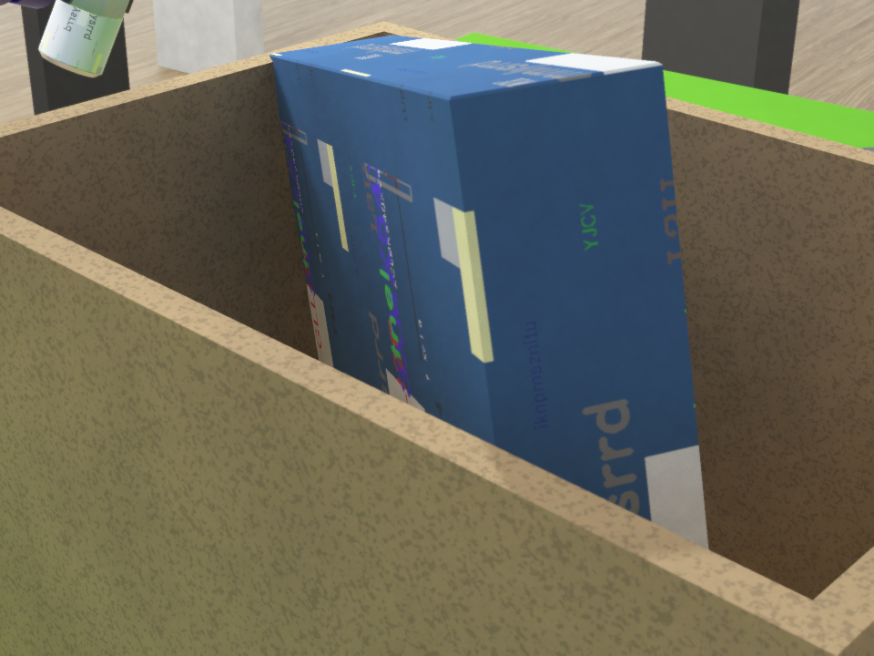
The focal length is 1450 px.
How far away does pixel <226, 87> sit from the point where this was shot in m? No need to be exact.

0.60 m

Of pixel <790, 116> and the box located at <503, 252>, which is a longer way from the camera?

pixel <790, 116>

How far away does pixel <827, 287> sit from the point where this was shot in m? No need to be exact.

0.54 m

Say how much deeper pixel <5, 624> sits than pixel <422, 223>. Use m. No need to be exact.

0.15 m

